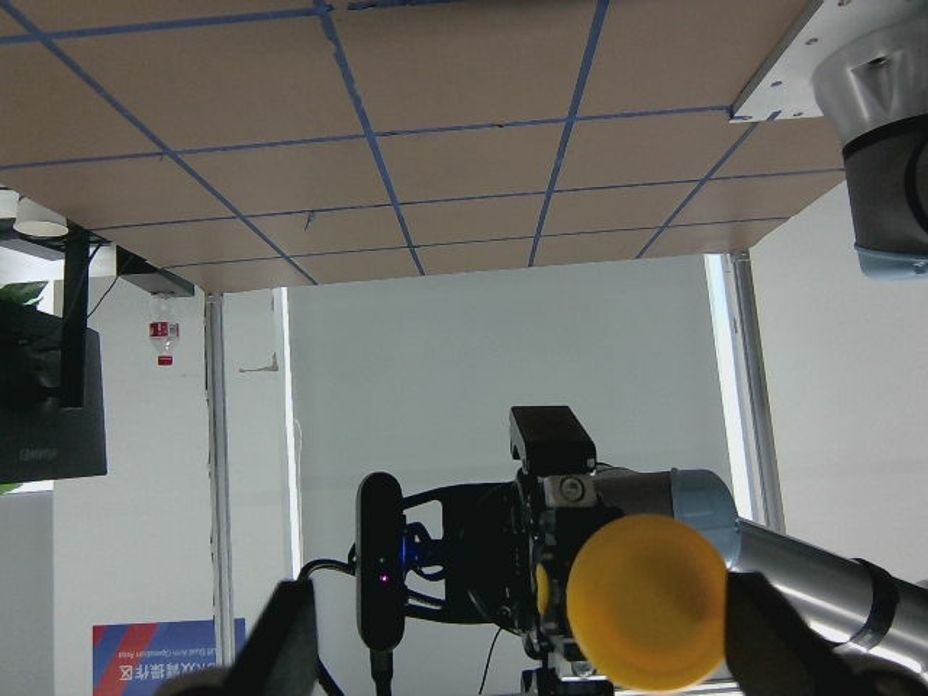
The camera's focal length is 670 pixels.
- Quick sanity check: is the yellow button near (645,603) closer than 1cm to the end effector tips? Yes or no?
- no
